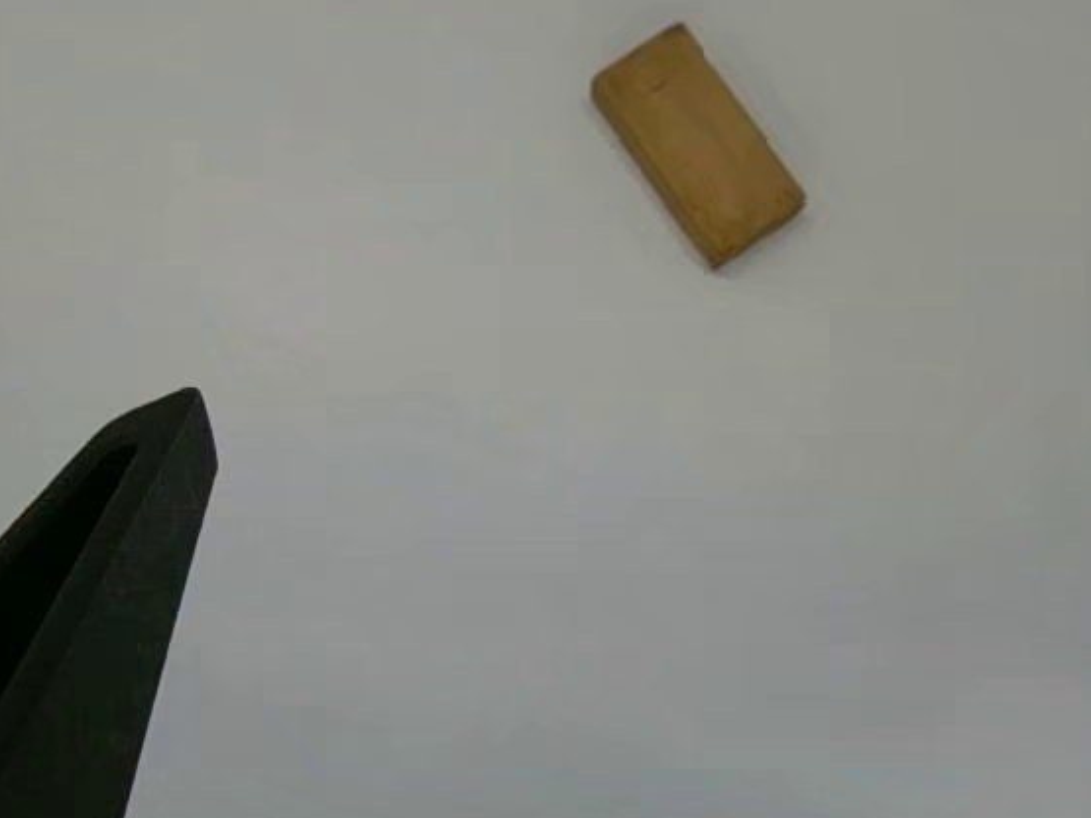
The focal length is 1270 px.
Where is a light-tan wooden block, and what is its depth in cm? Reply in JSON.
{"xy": [696, 142], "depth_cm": 35.4}
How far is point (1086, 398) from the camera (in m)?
0.37
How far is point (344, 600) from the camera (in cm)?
35.3
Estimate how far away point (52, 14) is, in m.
0.37
